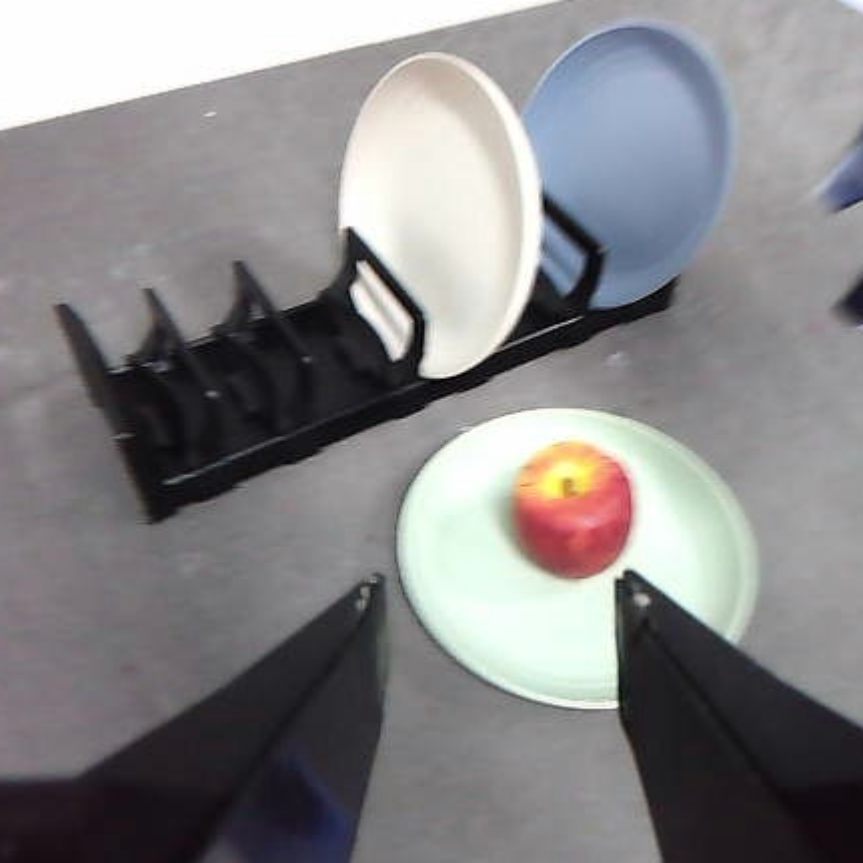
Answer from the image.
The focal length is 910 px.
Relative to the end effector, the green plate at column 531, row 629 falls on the right.
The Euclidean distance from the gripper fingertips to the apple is 36 cm.
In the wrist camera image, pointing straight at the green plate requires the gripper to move down.
